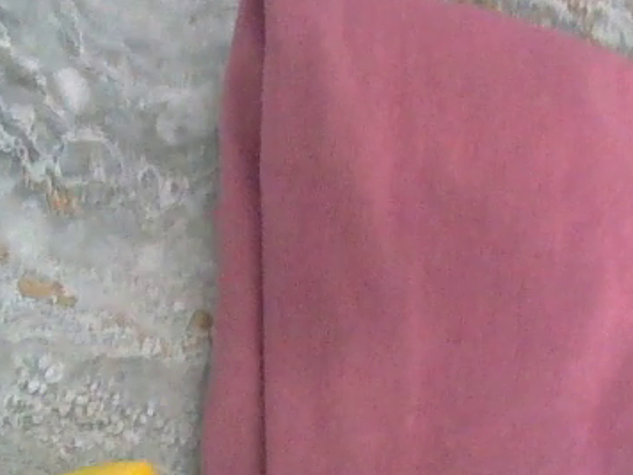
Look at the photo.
| camera depth of the maroon cloth at (559, 328) | 172 mm. |
| lens-to-pixel (260, 349) distance | 161 mm. |
| distance the maroon cloth at (559, 328) to pixel (260, 349) | 75 mm. |
| distance camera to pixel (548, 310) | 171 mm. |
| lens-to-pixel (143, 413) distance | 160 mm. |
| camera depth of pixel (2, 379) | 154 mm. |
| pixel (256, 278) distance from viewpoint | 161 mm. |
| pixel (143, 413)–pixel (256, 278) distance | 38 mm. |
